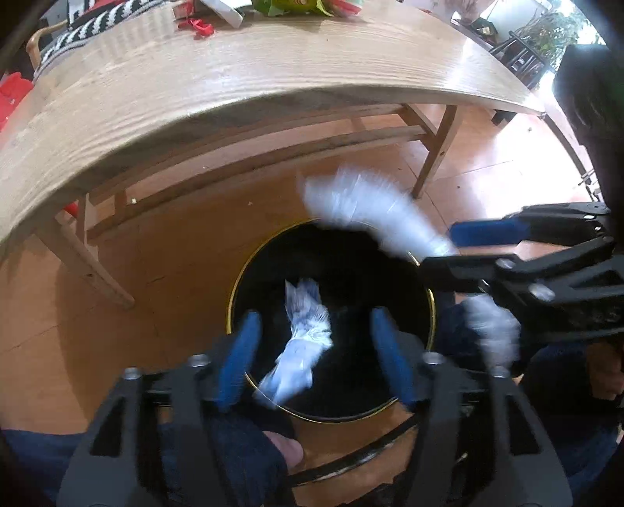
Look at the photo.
checking depth order, the surface at (301, 410) or the surface at (422, 328) nearer the camera? the surface at (301, 410)
checking depth order, the surface at (427, 165) or the surface at (406, 281) nearer the camera? the surface at (406, 281)
checking depth order, the surface at (467, 96) or the surface at (235, 369) nearer the camera? the surface at (235, 369)
What's the depth to the surface at (260, 206)? 22.1 inches
Find the distance between the surface at (406, 281) and the surface at (235, 369). 11.0 inches
If you measured straight from the surface at (467, 96) to the surface at (260, 206) with a ruler, what would you get? 19.4 inches
